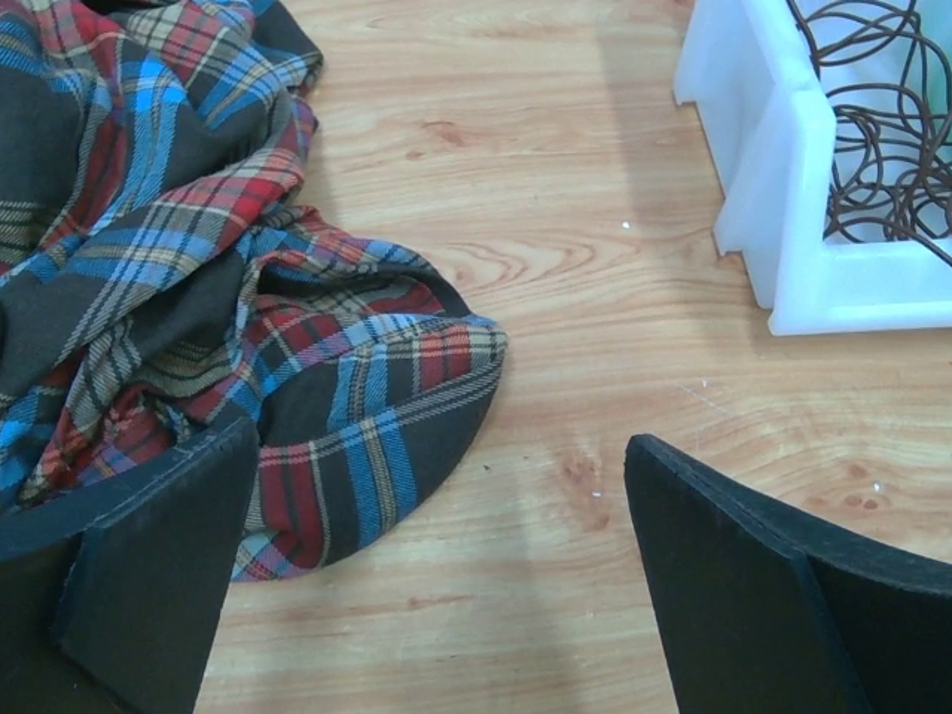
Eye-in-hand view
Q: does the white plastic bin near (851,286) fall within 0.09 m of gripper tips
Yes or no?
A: no
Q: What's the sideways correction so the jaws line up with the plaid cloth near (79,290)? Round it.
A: 0.10 m left
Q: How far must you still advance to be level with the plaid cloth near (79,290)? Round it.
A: 0.05 m
